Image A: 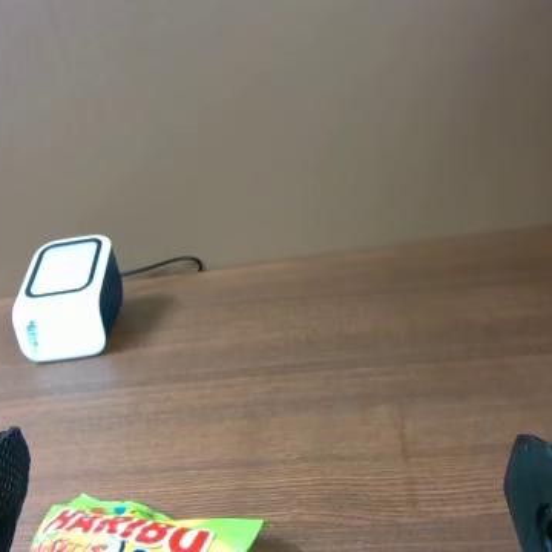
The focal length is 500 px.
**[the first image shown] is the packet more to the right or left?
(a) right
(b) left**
b

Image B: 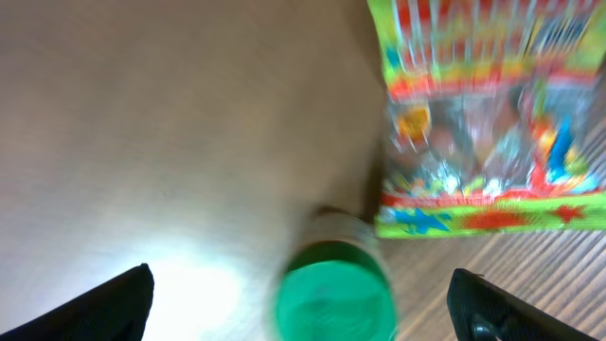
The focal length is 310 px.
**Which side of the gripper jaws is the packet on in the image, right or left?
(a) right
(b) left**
a

